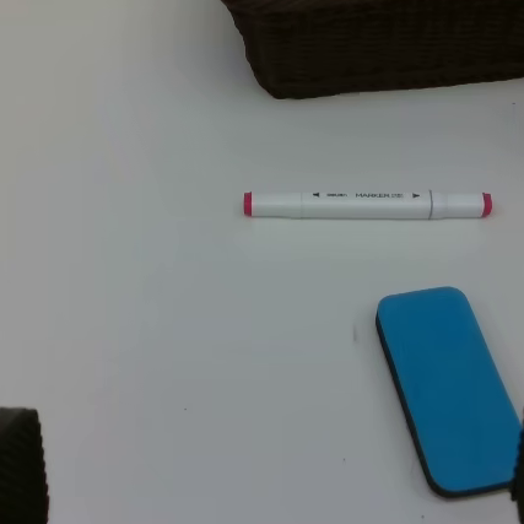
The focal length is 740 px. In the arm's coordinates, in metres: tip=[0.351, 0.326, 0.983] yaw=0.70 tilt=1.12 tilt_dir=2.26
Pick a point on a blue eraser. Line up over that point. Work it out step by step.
Blue eraser: pixel (444, 389)
Where the gripper would land: below the picture
Gap right in the picture ~ 0.093 m
Gap up in the picture ~ 0.129 m
Picture right, in the arm's axes = (cos(yaw), sin(yaw)) = (cos(0.70), sin(0.70)) = (0.765, 0.644)
Picture up, in the arm's axes = (-sin(yaw), cos(yaw)) = (-0.644, 0.765)
Move = gap right * picture right + gap up * picture up = 0.093 * (0.765, 0.644) + 0.129 * (-0.644, 0.765) = (-0.012, 0.159) m
Goal = tip + move = (0.351, 0.326) + (-0.012, 0.159) = (0.339, 0.485) m
Distance to move = sqrt((-0.012)**2 + 0.159**2) = 0.159 m
Lined up before the move (within 0.02 m)? 0.159 >= 0.02, so no
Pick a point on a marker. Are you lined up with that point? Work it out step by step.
Marker: pixel (366, 203)
Where the gripper would land: below the picture
Gap right in the picture ~ 0.068 m
Gap up in the picture ~ 0.254 m
Picture right, in the arm's axes = (cos(yaw), sin(yaw)) = (cos(0.70), sin(0.70)) = (0.765, 0.644)
Picture up, in the arm's axes = (-sin(yaw), cos(yaw)) = (-0.644, 0.765)
Move = gap right * picture right + gap up * picture up = 0.068 * (0.765, 0.644) + 0.254 * (-0.644, 0.765) = (-0.112, 0.238) m
Goal = tip + move = (0.351, 0.326) + (-0.112, 0.238) = (0.239, 0.564) m
Distance to move = sqrt((-0.112)**2 + 0.238**2) = 0.263 m
Lined up (within 0.02 m)? 0.263 >= 0.02, so no
